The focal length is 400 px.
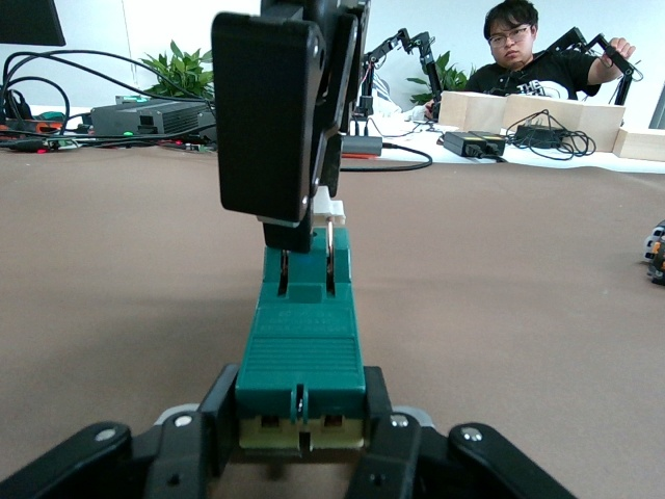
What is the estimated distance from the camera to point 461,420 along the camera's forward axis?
0.158 metres

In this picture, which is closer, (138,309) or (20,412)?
(20,412)

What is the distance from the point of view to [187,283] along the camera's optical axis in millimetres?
248

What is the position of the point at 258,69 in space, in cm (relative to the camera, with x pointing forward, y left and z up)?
(11.9, 2.3, 5.5)

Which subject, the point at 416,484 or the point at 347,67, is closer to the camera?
the point at 416,484

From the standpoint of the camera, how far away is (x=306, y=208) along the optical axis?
14.6 cm

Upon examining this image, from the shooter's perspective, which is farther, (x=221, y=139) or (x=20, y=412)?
(x=20, y=412)

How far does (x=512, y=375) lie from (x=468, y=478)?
0.093 meters

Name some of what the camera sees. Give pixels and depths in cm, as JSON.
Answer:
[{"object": "load switch", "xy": [302, 353], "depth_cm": 14.5}]

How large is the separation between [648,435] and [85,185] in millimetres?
502

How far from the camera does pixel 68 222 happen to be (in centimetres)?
33.0

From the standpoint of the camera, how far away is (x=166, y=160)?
55.3 centimetres

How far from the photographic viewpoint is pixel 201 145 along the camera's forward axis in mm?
628

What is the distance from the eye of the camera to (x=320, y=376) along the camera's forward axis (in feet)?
0.444

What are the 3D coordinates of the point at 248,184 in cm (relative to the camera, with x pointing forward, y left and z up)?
(13.8, 3.0, 2.4)

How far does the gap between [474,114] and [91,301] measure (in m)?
1.008

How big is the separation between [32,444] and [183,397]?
5.1 cm

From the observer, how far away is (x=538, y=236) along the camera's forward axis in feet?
1.136
